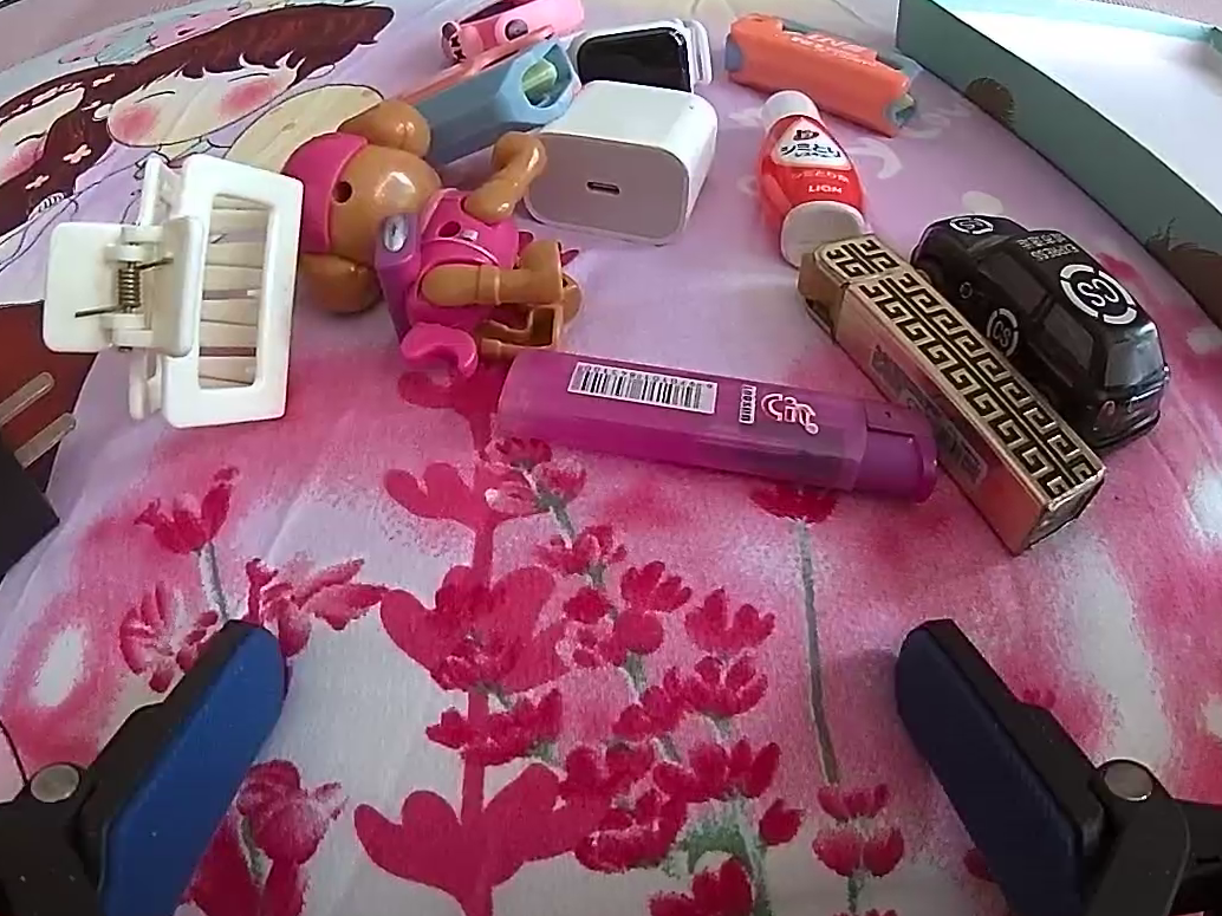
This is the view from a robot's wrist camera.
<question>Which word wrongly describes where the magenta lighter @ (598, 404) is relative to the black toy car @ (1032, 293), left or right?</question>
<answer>right</answer>
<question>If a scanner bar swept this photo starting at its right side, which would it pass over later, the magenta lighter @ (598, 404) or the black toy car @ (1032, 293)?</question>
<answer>the magenta lighter</answer>
